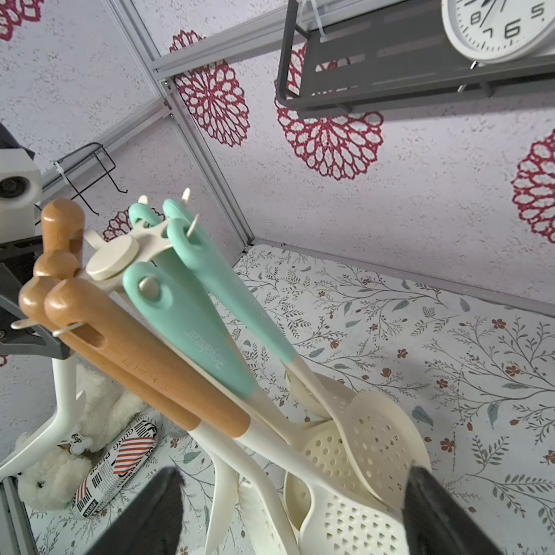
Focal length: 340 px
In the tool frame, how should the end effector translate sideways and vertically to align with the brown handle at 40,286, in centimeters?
left 11.7 centimeters, up 2.3 centimeters
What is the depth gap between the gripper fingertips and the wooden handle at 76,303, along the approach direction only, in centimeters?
~6.7 centimeters
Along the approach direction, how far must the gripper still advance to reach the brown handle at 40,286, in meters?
~0.077 meters
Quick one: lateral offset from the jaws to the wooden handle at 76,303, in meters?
left 0.096 meters
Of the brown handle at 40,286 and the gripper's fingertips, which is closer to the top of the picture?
the brown handle at 40,286
